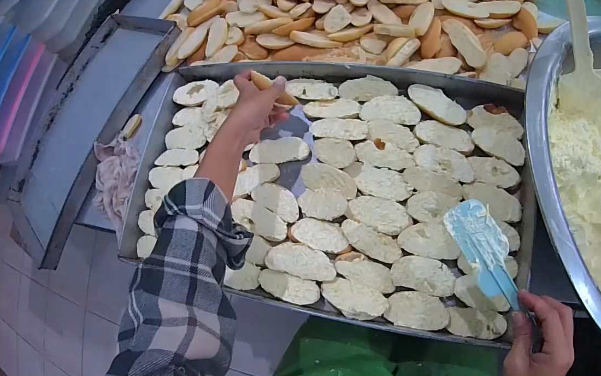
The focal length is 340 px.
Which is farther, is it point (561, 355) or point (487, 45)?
point (487, 45)

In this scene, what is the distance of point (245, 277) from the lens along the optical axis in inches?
18.20

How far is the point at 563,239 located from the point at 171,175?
56.0 centimetres

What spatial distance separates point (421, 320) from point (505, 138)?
28.7cm

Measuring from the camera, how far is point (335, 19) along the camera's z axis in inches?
21.42

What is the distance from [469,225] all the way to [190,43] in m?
0.617

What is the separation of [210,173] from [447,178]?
1.003 feet

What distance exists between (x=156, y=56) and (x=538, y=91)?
67.5 cm

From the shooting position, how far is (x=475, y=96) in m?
0.442

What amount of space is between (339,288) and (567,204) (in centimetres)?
36.1

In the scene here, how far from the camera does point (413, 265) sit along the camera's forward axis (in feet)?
1.312

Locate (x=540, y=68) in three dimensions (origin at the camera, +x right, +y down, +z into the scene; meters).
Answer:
(0.275, -0.154, 0.306)

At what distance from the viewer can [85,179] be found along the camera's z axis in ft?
1.997

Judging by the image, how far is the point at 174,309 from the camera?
25.8cm

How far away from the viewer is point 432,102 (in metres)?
0.463

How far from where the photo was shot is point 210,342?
249mm

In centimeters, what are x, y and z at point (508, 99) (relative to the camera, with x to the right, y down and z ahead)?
(30.7, -14.5, 42.5)

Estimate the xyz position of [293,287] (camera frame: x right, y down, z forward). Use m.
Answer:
(-0.010, 0.132, 0.435)

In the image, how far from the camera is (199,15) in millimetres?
660
